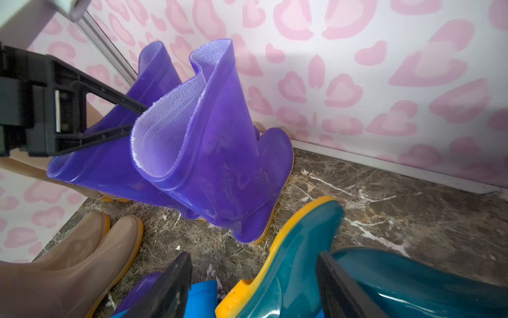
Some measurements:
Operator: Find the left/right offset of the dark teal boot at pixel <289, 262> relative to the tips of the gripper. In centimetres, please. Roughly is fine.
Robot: right by 5 centimetres
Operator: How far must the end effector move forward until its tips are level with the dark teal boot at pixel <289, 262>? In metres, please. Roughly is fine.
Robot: 0.09 metres
